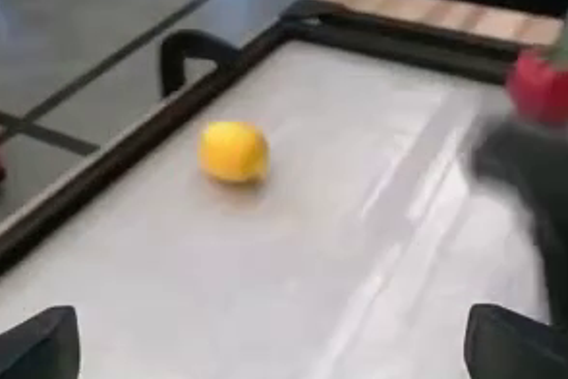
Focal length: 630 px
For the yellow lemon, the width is 5.8cm.
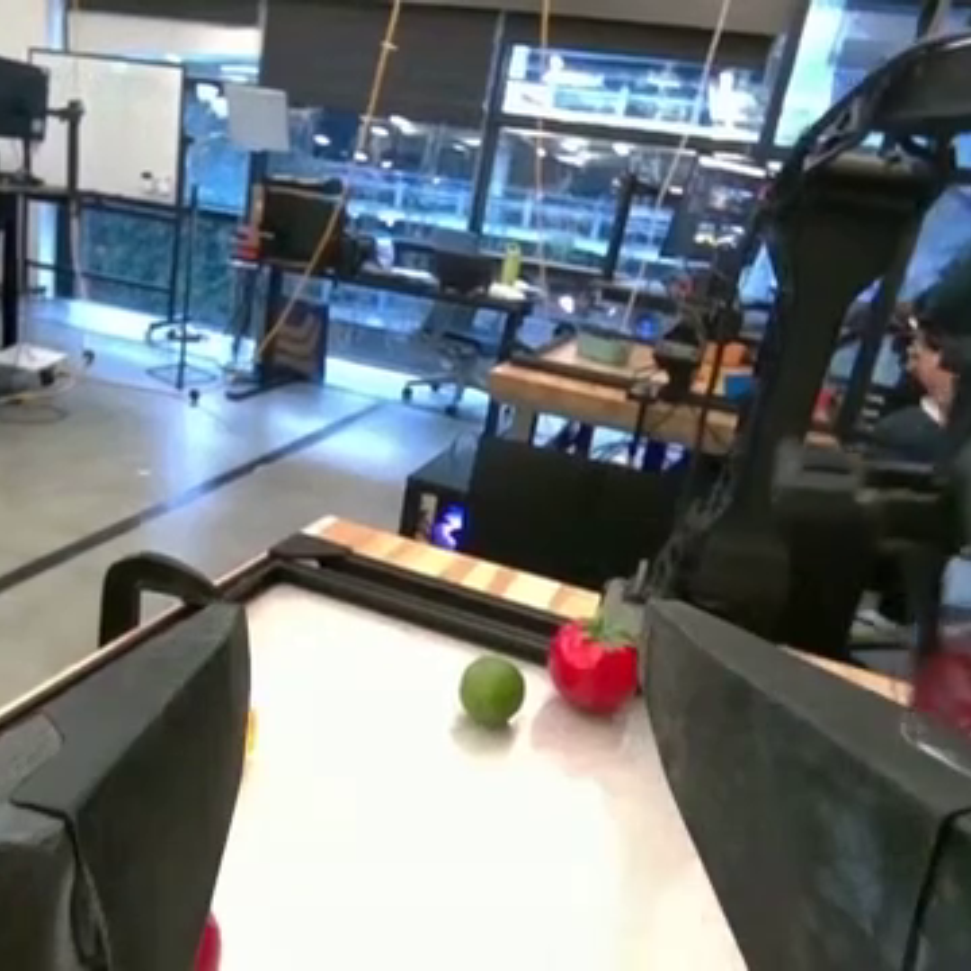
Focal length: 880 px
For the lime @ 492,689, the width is 4.6cm.
